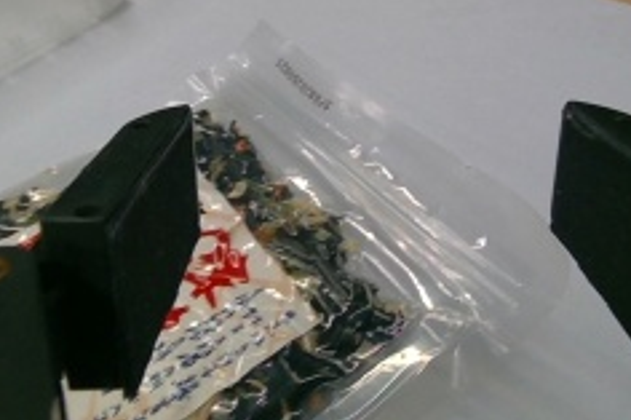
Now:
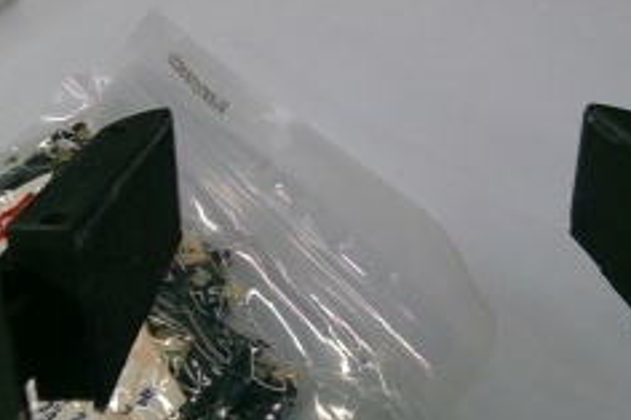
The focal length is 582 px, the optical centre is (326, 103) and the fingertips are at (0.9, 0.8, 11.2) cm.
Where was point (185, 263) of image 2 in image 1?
[309, 224]
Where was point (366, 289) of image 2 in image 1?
[459, 249]
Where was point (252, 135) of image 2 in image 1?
[355, 127]
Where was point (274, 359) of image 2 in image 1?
[386, 296]
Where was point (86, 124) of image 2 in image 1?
[209, 113]
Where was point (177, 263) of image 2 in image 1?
[300, 224]
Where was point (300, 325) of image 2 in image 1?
[406, 273]
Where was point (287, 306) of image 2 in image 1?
[393, 259]
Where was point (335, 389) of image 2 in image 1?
[438, 318]
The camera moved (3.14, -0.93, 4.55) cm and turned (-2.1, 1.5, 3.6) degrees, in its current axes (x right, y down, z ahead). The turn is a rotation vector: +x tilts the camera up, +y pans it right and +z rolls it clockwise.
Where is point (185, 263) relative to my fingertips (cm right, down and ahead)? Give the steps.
Match in image 1: (309, 224)
Lens distortion: small
With the camera's turn undone = (309, 224) rotated by (2.1, -1.5, -3.6) degrees = (301, 203)
Parallax in x = 301 − 185 = 116 px
Pixels from centre = 301 − 326 = -25 px
Depth = (focal length × move right − pixels from centre × move ahead) / parallax = (582 × 3.14 − (-25) × 4.55) / 116 = (1827.48 − (-113.75)) / 116 = 1941.23 / 116 = 16.7 cm
Right of the camera = (x − centre x) × depth / focal length = (185 − 326) × 16.7 / 582 = -4.0 cm
Down from the camera = (y − centre y) × depth / focal length = (263 − 103) × 16.7 / 582 = 4.6 cm
Offset = (right, down, depth) − fingertips = (-4.0, 4.6, 16.7) − (0.9, 0.8, 11.2) = (-4.9, 3.8, 5.5) cm
Between the fingers? no
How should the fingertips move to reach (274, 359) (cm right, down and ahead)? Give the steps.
Match in image 1: (386, 296)
Lens distortion: small
With the camera's turn undone = (386, 296) rotated by (2.1, -1.5, -3.6) degrees = (381, 269)
Parallax in x = 381 − 274 = 107 px
Pixels from centre = 381 − 326 = 55 px
Depth = (focal length × move right − pixels from centre × move ahead) / parallax = (582 × 3.14 − 55 × 4.55) / 107 = (1827.48 − 250.25) / 107 = 1577.23 / 107 = 14.7 cm
Right of the camera = (x − centre x) × depth / focal length = (274 − 326) × 14.7 / 582 = -1.3 cm
Down from the camera = (y − centre y) × depth / focal length = (359 − 103) × 14.7 / 582 = 6.5 cm
Offset = (right, down, depth) − fingertips = (-1.3, 6.5, 14.7) − (0.9, 0.8, 11.2) = (-2.2, 5.7, 3.5) cm
Between the fingers? no
